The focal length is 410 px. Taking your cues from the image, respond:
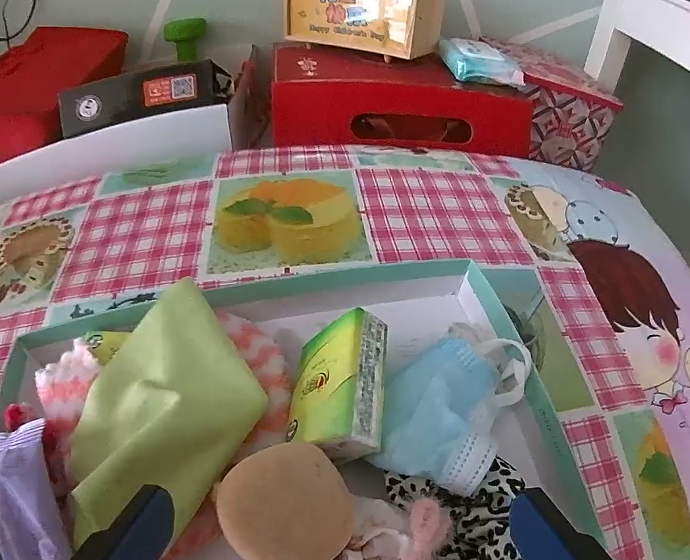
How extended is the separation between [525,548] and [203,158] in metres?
0.39

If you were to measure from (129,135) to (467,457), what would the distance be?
44.9 cm

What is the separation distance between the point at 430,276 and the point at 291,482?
0.16 meters

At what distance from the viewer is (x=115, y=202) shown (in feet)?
1.07

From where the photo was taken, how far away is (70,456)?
0.14m

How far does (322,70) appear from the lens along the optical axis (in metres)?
0.47

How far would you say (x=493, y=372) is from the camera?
0.19m

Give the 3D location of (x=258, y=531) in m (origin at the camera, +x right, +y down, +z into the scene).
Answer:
(-0.031, 0.086, 0.118)

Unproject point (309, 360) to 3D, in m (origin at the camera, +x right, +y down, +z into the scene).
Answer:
(-0.017, 0.039, 0.192)

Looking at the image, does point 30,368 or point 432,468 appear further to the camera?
point 30,368

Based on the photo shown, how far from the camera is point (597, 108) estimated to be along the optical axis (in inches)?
20.29

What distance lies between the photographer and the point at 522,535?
0.272 ft

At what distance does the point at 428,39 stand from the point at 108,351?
0.55 metres

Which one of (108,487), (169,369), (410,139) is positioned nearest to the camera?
(108,487)

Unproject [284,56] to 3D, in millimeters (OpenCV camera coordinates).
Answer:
(-82, -327, 515)

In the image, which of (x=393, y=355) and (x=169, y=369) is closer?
(x=169, y=369)

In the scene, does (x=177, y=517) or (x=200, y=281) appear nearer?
(x=177, y=517)

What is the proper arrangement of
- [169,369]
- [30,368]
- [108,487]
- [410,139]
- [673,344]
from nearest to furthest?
[108,487] < [169,369] < [30,368] < [673,344] < [410,139]

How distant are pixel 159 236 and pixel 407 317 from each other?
0.20 m

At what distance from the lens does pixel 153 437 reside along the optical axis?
0.421ft

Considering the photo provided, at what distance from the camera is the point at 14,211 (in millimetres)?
332

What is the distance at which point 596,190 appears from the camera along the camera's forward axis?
1.273ft

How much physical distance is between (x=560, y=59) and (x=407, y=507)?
0.79m
